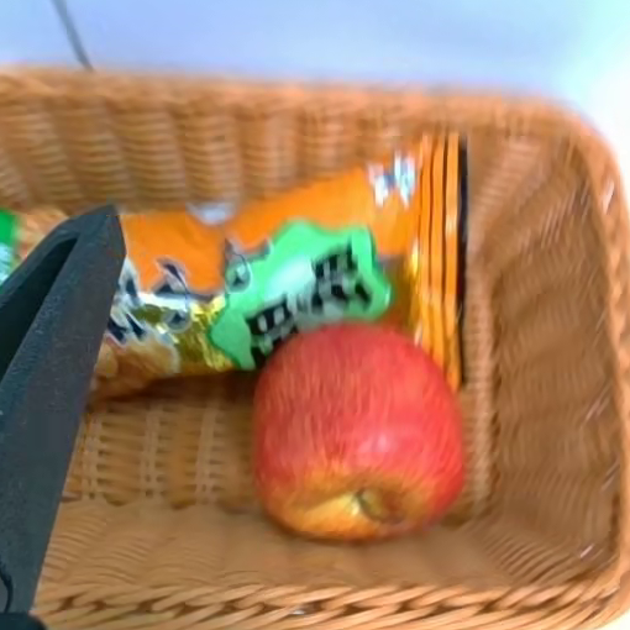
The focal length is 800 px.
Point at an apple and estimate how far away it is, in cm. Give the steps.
Position in the image: (358, 430)
Endpoints: (358, 324), (358, 541)
Apparent size = 541 - 324 = 217 px
Real size ≈ 8.0 cm
Depth = focal length × real size / apparent size = 800 × 8.0 / 217 = 29.5 cm
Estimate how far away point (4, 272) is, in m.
0.291
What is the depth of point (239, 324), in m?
0.289
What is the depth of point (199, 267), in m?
0.300
